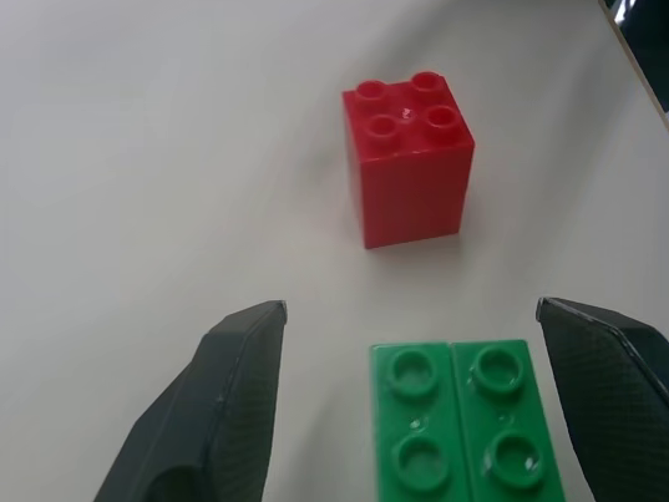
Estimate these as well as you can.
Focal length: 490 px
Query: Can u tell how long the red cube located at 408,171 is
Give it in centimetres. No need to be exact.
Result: I'd put the red cube located at 408,171 at 5 cm.
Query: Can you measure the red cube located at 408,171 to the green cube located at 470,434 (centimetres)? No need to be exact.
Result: I get 7 cm.
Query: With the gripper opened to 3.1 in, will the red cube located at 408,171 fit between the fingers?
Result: yes
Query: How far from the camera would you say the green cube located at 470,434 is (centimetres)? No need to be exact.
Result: 9 cm or so.
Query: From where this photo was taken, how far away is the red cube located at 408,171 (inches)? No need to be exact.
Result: It's about 5 in away.
